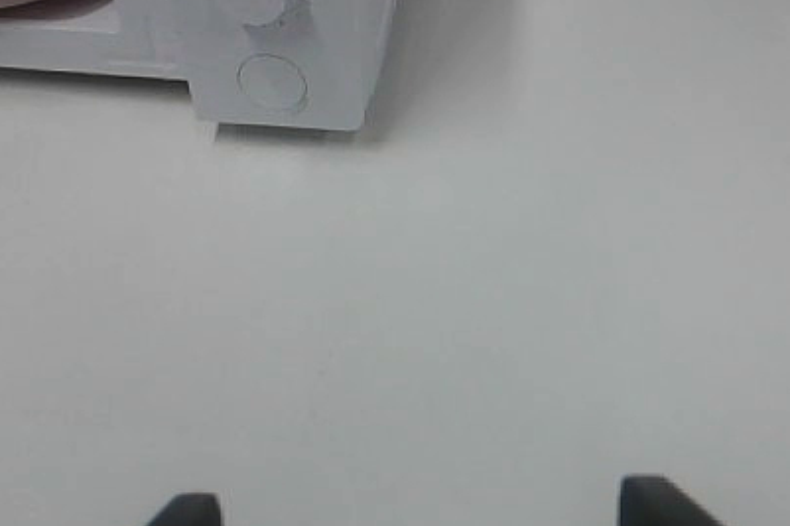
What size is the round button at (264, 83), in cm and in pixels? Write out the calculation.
Actual size ≈ 3.4 cm
Endpoints: (241, 83), (306, 83)
Size in pixels = 306 - 241 = 65 px
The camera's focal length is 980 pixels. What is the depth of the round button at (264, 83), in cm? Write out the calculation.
Depth = focal length × actual size / size in pixels = 980 × 3.4 / 65 = 51.3 cm
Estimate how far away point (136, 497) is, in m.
0.40
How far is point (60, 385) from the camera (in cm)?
43.6
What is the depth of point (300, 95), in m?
0.52
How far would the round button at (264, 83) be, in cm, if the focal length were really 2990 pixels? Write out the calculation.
Depth = focal length × actual size / size in pixels = 2990 × 3.4 / 65 = 156.4 cm
